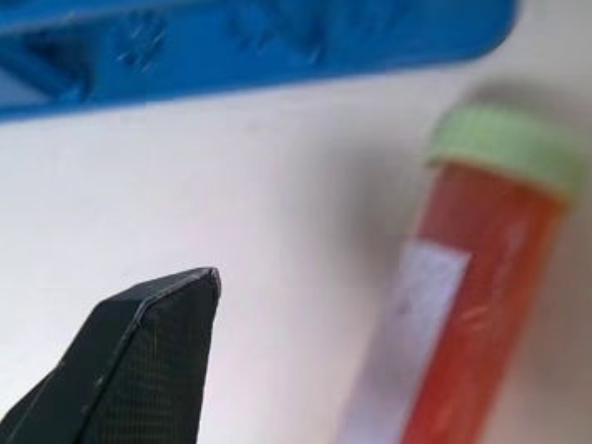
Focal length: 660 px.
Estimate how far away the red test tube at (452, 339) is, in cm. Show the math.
True size ≈ 2.6 cm
Endpoints: (383, 317), (511, 359)
Size in the image = sqrt((511 - 383)^2 + (359 - 317)^2) = 135 px
Distance = focal length * true size / size in the image = 660 * 2.6 / 135 = 12.7 cm
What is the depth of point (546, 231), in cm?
12.4
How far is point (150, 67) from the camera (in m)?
0.17
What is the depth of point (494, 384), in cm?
12.6
